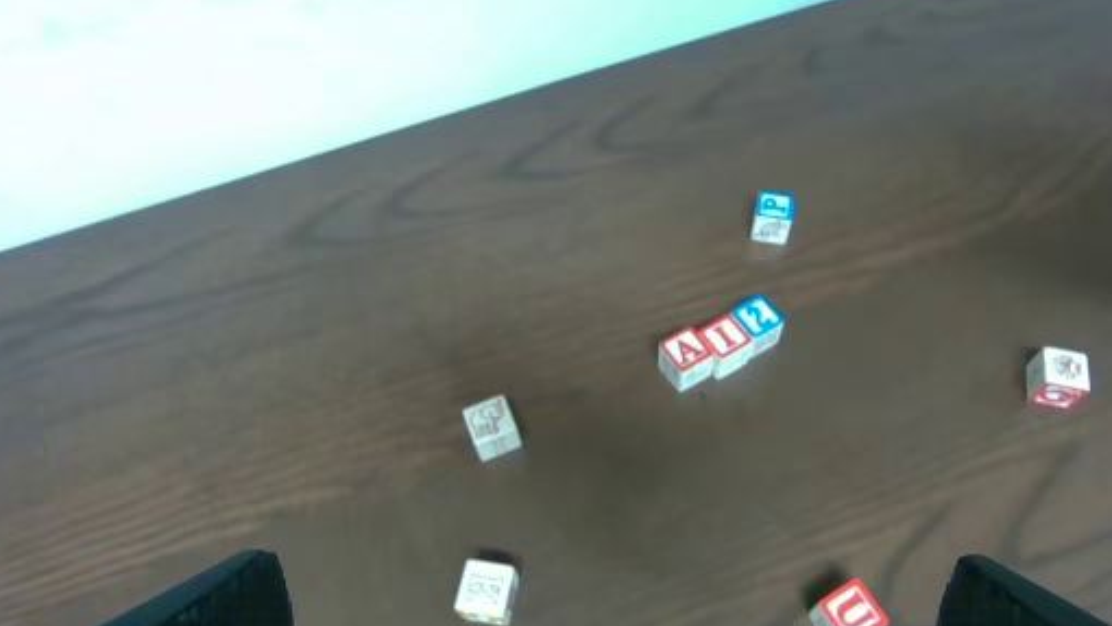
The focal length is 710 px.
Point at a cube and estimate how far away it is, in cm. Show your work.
Location: (487, 576)
Edge pixels: (458, 587), (513, 597)
Apparent size = sqrt((513 - 458)^2 + (597 - 587)^2) = 56 px
Actual size: about 3.5 cm
Depth = focal length * actual size / apparent size = 710 * 3.5 / 56 = 44.4 cm
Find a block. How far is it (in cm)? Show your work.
Location: (1060, 371)
Edge pixels: (1058, 350), (1058, 406)
Apparent size = 406 - 350 = 56 px
Actual size: about 4.1 cm
Depth = focal length * actual size / apparent size = 710 * 4.1 / 56 = 52.0 cm
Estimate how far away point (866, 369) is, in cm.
53.3
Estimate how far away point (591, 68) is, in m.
0.741
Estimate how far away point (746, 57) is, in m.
0.739
